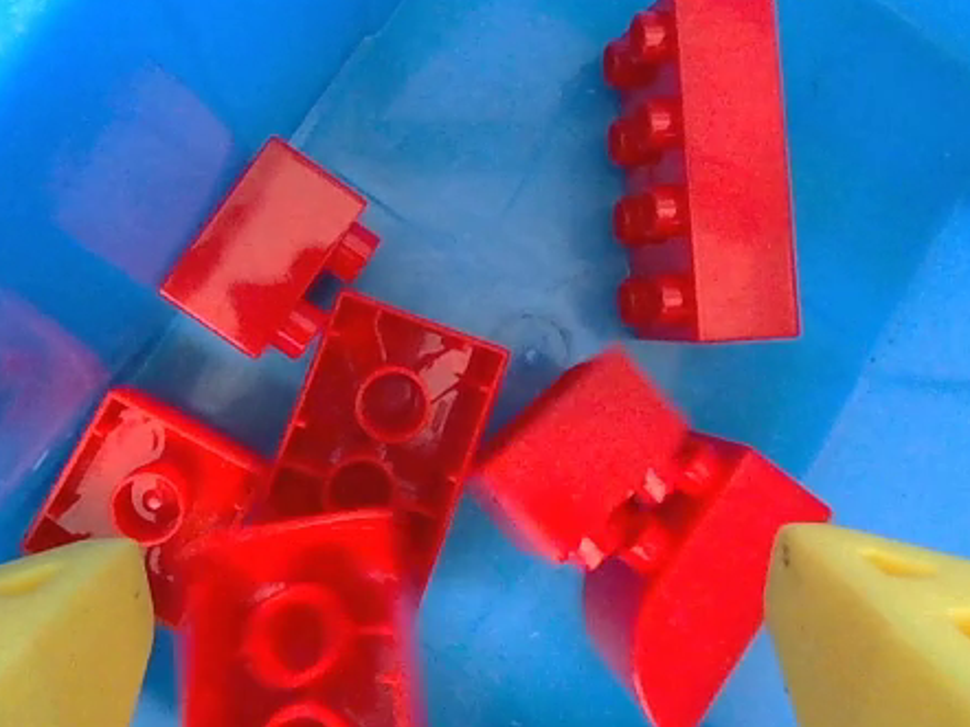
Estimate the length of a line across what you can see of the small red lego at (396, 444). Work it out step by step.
Actual size ~ 3.0 cm
Opposite edges: (297, 407), (465, 471)
Size in pixels = sqrt((465 - 297)**2 + (471 - 407)**2) = 180 px
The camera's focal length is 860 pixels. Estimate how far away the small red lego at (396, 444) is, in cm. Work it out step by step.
Distance from the camera = focal length * actual size / size in pixels = 860 * 3.0 / 180 = 14.3 cm
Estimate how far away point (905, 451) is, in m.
0.165
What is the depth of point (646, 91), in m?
0.167
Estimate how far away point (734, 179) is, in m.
0.149
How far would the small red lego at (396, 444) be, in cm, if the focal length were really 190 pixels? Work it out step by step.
Distance from the camera = focal length * actual size / size in pixels = 190 * 3.0 / 180 = 3.2 cm
